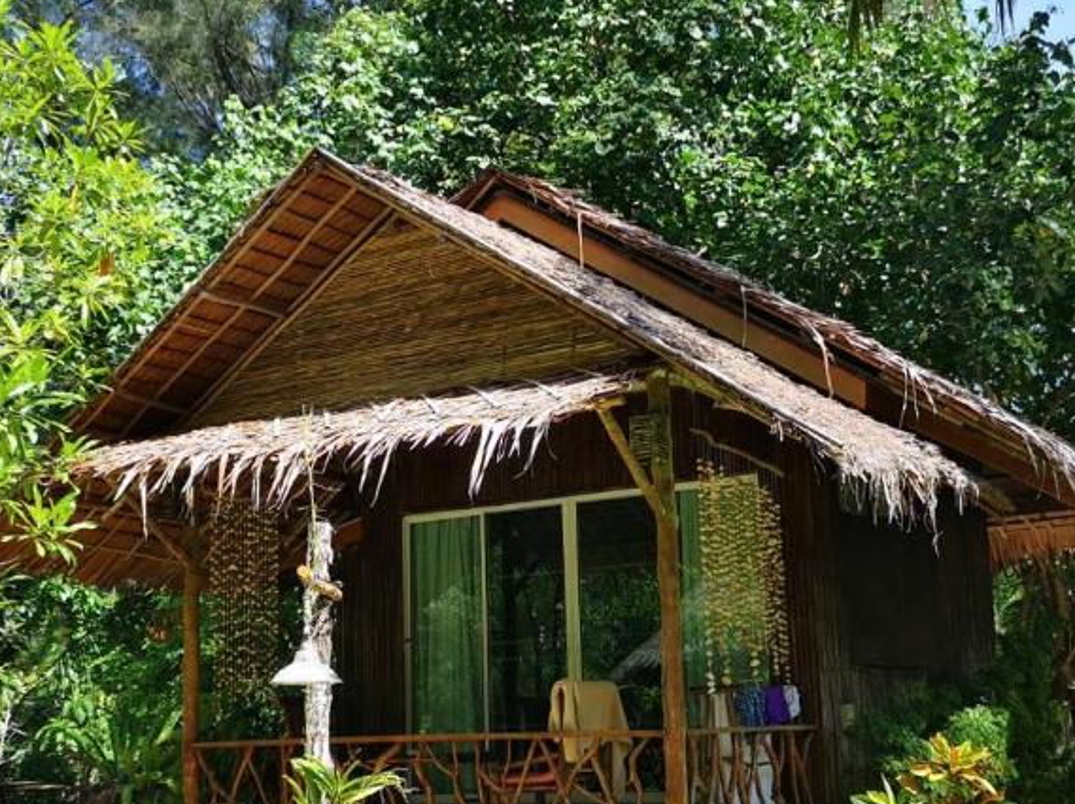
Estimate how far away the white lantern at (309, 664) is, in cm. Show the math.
Opposite edges: (269, 681), (340, 681)
True size ≈ 25.6 cm
Size in the image = 340 - 269 = 71 px
Focal length ≈ 1470 px
Distance = focal length * true size / size in the image = 1470 * 25.6 / 71 = 530.0 cm
